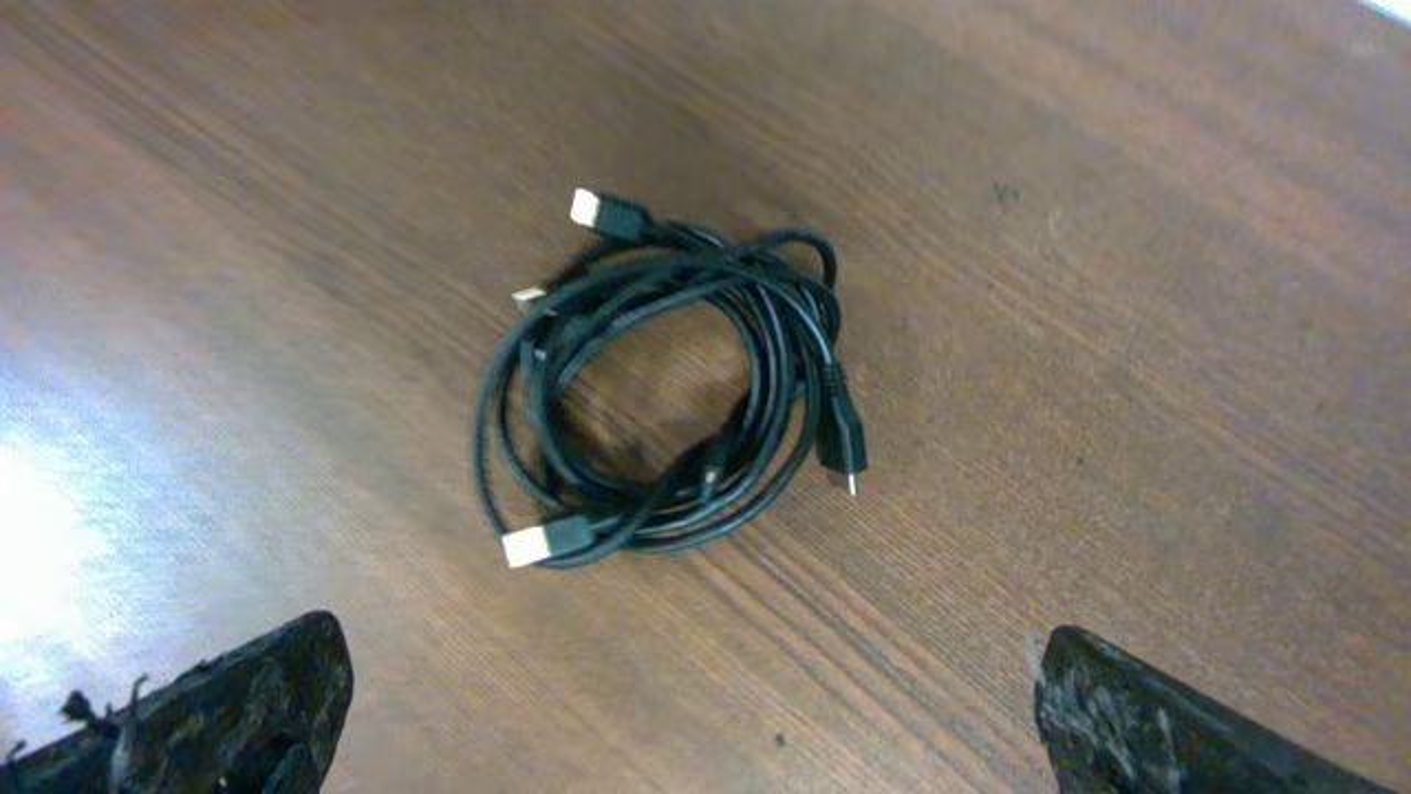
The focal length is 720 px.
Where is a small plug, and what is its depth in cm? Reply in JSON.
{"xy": [565, 537], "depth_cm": 25.9}
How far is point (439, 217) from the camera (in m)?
0.328
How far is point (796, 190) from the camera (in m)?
0.329
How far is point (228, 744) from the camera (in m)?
0.071
